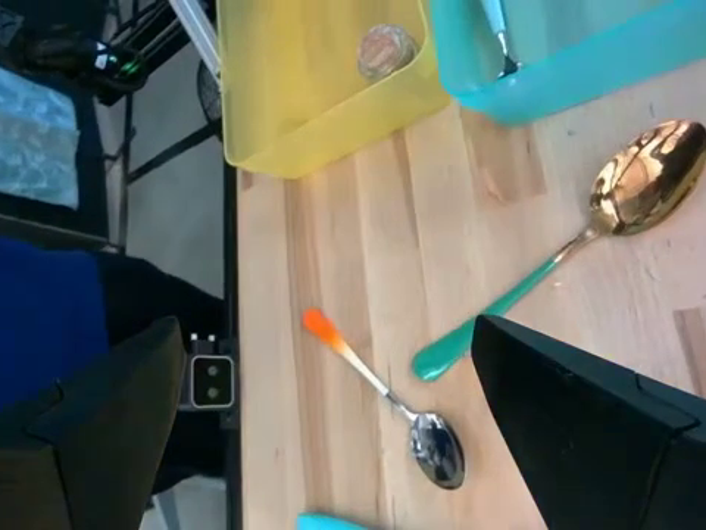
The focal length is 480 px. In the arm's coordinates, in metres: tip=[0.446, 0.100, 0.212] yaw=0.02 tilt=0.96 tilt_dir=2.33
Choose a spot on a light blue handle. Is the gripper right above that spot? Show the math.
Light blue handle: at (433, 361)
Spot straight below the gripper: (590, 379)
Gap right in the image ≈ -0.089 m
Gap up in the image ≈ 0.015 m
Image right, in the arm's axes = (cos(yaw), sin(yaw)) = (cos(0.02), sin(0.02)) = (1.000, 0.020)
Image up, in the arm's axes = (-sin(yaw), cos(yaw)) = (-0.020, 1.000)
Move = gap right · image right + gap up · image up = -0.089 · (1.000, 0.020) + 0.015 · (-0.020, 1.000) = (-0.089, 0.013) m
Goal = tip + move = (0.446, 0.100) + (-0.089, 0.013) = (0.357, 0.113) m
Length of the move = √((-0.089)² + 0.013²) = 0.090 m
Lined up (within 0.02 m)? 0.090 ≥ 0.02, so no
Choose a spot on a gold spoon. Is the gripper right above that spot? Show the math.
Gold spoon: at (647, 177)
Spot straight below the gripper: (590, 379)
Gap right in the image ≈ 0.046 m
Gap up in the image ≈ 0.094 m
Image right, in the arm's axes = (cos(yaw), sin(yaw)) = (cos(0.02), sin(0.02)) = (1.000, 0.020)
Image up, in the arm's axes = (-sin(yaw), cos(yaw)) = (-0.020, 1.000)
Move = gap right · image right + gap up · image up = 0.046 · (1.000, 0.020) + 0.094 · (-0.020, 1.000) = (0.044, 0.095) m
Goal = tip + move = (0.446, 0.100) + (0.044, 0.095) = (0.490, 0.195) m
Length of the move = √(0.044² + 0.095²) = 0.105 m
Lined up (within 0.02 m)? 0.105 ≥ 0.02, so no
